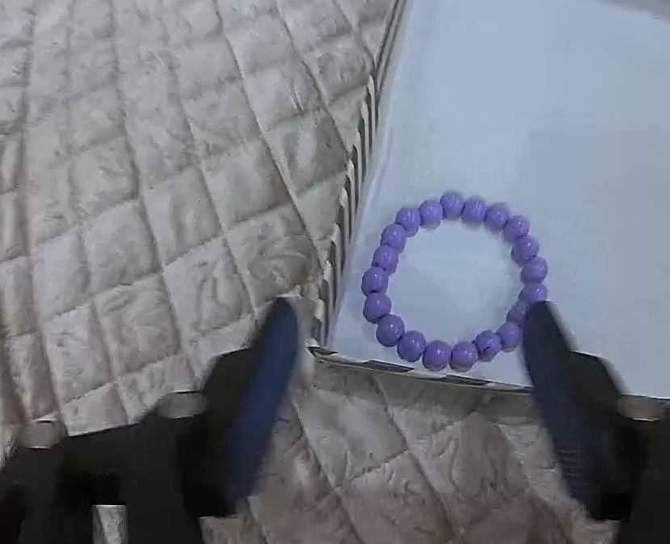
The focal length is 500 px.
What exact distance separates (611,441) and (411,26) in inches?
8.31

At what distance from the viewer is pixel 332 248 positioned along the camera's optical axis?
0.499 ft

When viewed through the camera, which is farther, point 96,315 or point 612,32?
point 612,32

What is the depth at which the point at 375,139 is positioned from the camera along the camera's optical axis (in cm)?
18.6

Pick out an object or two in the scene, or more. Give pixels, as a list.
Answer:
- purple bead bracelet [386,325]

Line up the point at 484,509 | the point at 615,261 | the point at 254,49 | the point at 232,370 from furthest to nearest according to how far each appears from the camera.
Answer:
the point at 254,49 → the point at 615,261 → the point at 484,509 → the point at 232,370

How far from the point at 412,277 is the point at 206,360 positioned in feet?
0.270

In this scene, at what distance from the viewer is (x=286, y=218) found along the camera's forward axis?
0.653ft

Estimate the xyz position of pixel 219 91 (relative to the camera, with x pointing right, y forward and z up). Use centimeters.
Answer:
(-5.7, 22.2, 8.3)

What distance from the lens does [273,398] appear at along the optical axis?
0.101m

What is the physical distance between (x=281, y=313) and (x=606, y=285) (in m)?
0.131

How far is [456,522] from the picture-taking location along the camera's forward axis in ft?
0.505

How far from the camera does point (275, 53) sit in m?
0.228

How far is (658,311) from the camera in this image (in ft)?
0.554

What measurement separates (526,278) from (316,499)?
11.0 centimetres

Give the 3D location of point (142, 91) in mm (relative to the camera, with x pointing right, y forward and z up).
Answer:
(-98, 224, 85)

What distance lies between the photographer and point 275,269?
19.1 centimetres

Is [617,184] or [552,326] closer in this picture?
[552,326]
